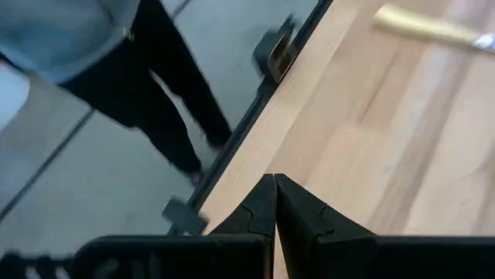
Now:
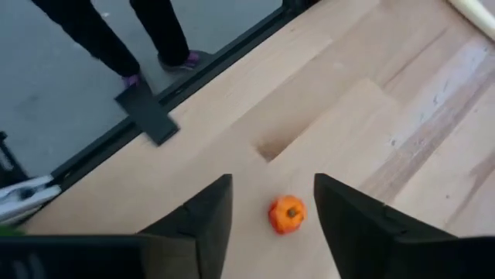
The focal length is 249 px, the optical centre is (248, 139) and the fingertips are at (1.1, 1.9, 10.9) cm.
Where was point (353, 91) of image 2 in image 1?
[335, 137]
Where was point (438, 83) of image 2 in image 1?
[410, 98]
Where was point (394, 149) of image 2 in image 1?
[388, 177]
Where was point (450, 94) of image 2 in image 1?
[425, 105]
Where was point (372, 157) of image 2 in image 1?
[370, 192]
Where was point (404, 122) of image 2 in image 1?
[390, 148]
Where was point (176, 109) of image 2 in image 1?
[203, 207]
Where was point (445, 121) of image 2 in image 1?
[429, 131]
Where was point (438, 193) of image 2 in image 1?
[452, 202]
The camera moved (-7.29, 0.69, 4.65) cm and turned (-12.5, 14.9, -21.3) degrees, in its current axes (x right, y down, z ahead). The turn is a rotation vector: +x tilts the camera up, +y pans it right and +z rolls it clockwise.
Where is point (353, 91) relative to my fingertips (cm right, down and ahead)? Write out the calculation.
In image 1: (335, 137)
Lens distortion: small
With the camera's turn undone = (335, 137) rotated by (12.5, -14.9, 21.3) degrees = (274, 103)
Shift in x = 274 - 353 = -79 px
Pixels from centre = 274 - 248 = 26 px
Depth = (focal length * move right - pixels from centre * move ahead) / shift = (249 * (-7.29) - 26 * 4.65) / (-79) = (-1815.21 - 120.9) / (-79) = -1936.11 / (-79) = 24.5 cm
Right of the camera = (x - centre x) * depth / focal length = (353 - 248) * 24.5 / 249 = 10.3 cm
Down from the camera = (y - centre y) * depth / focal length = (91 - 139) * 24.5 / 249 = -4.7 cm
From the fingertips = (right, down, depth) - fingertips = (10.3, -4.7, 24.5) - (1.1, 1.9, 10.9) = (9.2, -6.6, 13.6) cm
Would closing now pinch that exact spot? no
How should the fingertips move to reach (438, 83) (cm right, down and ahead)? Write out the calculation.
In image 1: (410, 98)
Lens distortion: small
With the camera's turn undone = (410, 98) rotated by (12.5, -14.9, 21.3) degrees = (347, 96)
Shift in x = 347 - 438 = -91 px
Pixels from centre = 347 - 248 = 99 px
Depth = (focal length * move right - pixels from centre * move ahead) / shift = (249 * (-7.29) - 99 * 4.65) / (-91) = (-1815.21 - 460.35) / (-91) = -2275.56 / (-91) = 25.0 cm
Right of the camera ≈ 19.4 cm
Down from the camera ≈ -5.7 cm
From the fingertips = (right, down, depth) - fingertips = (19.4, -5.7, 25.0) - (1.1, 1.9, 10.9) = (18.3, -7.6, 14.1) cm
Would closing now pinch that exact spot? no
